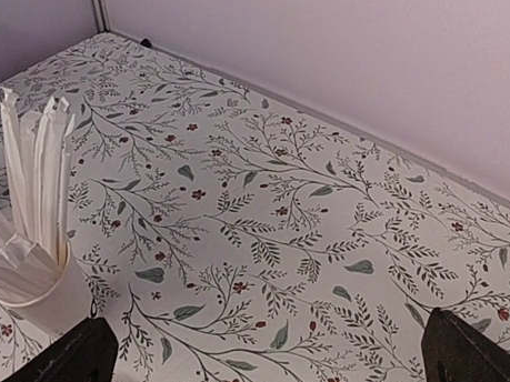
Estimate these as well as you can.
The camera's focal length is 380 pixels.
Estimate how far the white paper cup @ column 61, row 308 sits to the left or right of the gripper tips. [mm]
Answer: left by 166
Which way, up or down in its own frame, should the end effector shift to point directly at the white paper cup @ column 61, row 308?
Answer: down
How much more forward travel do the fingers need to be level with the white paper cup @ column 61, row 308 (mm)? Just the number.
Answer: 121
